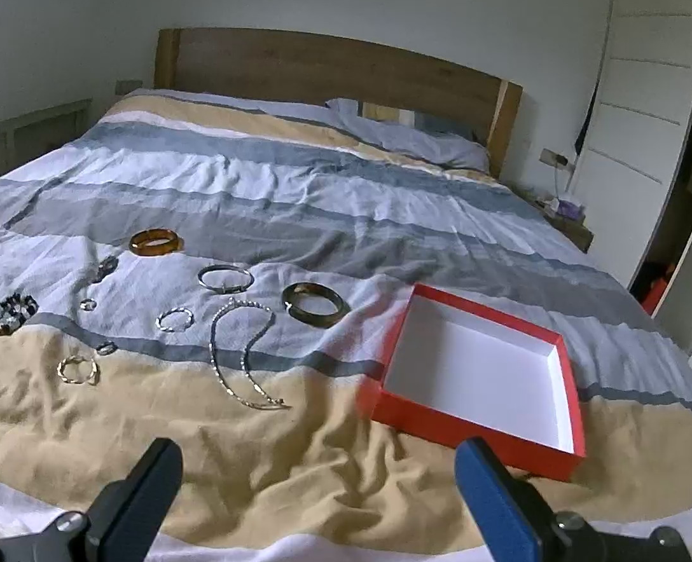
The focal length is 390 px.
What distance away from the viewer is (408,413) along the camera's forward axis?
12.08 inches

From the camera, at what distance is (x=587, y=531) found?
60 mm

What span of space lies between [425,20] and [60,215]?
1.85m

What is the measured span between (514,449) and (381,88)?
1.82 m

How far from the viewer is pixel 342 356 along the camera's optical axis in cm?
38.2

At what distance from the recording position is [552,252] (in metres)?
0.86

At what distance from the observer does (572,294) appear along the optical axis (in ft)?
2.17

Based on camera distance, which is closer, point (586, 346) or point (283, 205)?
point (586, 346)

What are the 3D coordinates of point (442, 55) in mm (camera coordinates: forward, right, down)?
(1708, 502, -1157)

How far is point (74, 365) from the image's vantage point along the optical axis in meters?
0.29

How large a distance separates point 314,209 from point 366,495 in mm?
583

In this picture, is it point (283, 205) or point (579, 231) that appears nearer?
point (283, 205)

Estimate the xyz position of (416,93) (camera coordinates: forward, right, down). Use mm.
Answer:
(1757, 354, -932)

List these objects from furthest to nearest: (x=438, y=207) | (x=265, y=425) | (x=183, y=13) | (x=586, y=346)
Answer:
(x=183, y=13)
(x=438, y=207)
(x=586, y=346)
(x=265, y=425)

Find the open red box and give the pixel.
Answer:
[477,414]

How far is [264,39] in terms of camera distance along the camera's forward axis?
1.63m

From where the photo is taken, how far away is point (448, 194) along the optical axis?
1131 millimetres

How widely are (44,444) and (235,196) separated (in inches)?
23.65
